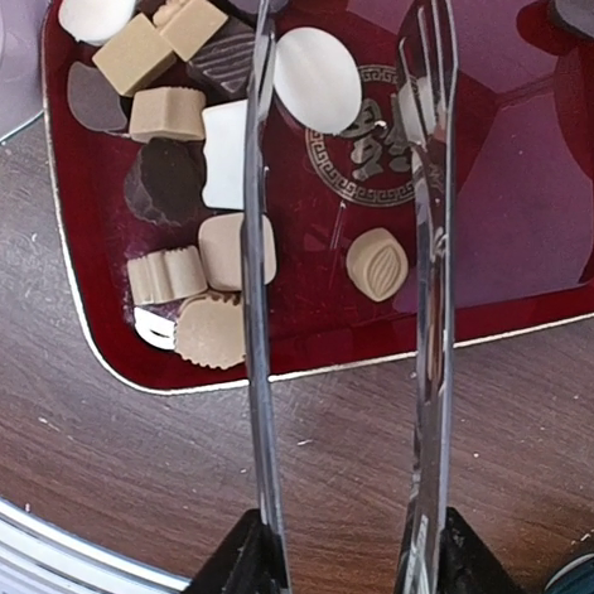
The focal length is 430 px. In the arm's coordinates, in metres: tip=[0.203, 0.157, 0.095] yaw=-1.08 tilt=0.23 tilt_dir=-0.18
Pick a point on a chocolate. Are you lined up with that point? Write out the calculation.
Chocolate: at (221, 66)
Where the gripper would land: (319, 381)
Offset right in the picture ≈ -0.032 m
Offset up in the picture ≈ 0.121 m
Picture right, in the arm's axes = (cos(yaw), sin(yaw)) = (cos(-1.08), sin(-1.08)) = (0.471, -0.882)
Picture up, in the arm's axes = (-sin(yaw), cos(yaw)) = (0.882, 0.471)
Move = offset right * picture right + offset up * picture up = -0.032 * (0.471, -0.882) + 0.121 * (0.882, 0.471) = (0.092, 0.085) m
New position = tip + move = (0.203, 0.157) + (0.092, 0.085) = (0.295, 0.242) m
Length of the move = sqrt(0.092^2 + 0.085^2) = 0.125 m
Lined up (within 0.02 m)? 0.125 >= 0.02, so no
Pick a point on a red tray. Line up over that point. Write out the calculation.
Red tray: at (553, 213)
Where the gripper would land: (319, 381)
Offset right in the picture ≈ 0.104 m
Offset up in the picture ≈ 0.070 m
Picture right, in the arm's axes = (cos(yaw), sin(yaw)) = (cos(-1.08), sin(-1.08)) = (0.471, -0.882)
Picture up, in the arm's axes = (-sin(yaw), cos(yaw)) = (0.882, 0.471)
Move = offset right * picture right + offset up * picture up = 0.104 * (0.471, -0.882) + 0.070 * (0.882, 0.471) = (0.111, -0.059) m
New position = tip + move = (0.203, 0.157) + (0.111, -0.059) = (0.314, 0.098) m
Length of the move = sqrt(0.111^2 + (-0.059)^2) = 0.126 m
Already lined up (within 0.02 m)? 0.126 >= 0.02, so no
